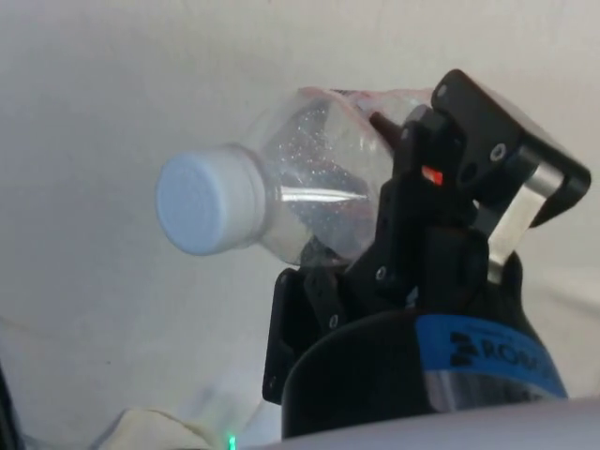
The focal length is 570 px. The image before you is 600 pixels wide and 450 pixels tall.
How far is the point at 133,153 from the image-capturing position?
533 millimetres

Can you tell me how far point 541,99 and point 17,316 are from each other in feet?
1.93

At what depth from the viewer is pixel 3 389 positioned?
701 mm

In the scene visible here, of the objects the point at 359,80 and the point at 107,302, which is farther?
the point at 107,302

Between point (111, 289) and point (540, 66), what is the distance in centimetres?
48.7

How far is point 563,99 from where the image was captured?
54.9 centimetres

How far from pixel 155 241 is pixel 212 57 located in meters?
0.20

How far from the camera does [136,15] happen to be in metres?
0.46

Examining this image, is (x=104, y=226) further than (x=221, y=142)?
Yes

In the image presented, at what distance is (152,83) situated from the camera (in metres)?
0.50

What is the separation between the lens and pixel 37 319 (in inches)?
25.12

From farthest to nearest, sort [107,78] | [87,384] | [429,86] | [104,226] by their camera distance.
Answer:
[87,384]
[104,226]
[429,86]
[107,78]

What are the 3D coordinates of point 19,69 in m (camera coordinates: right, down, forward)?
(-0.235, -0.138, 0.479)

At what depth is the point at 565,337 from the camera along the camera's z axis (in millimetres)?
749

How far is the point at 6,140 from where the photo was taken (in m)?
0.51

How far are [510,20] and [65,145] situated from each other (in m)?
0.41

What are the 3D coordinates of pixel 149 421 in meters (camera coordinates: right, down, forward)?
(-0.199, 0.243, 0.751)

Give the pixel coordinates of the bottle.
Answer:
(308, 182)
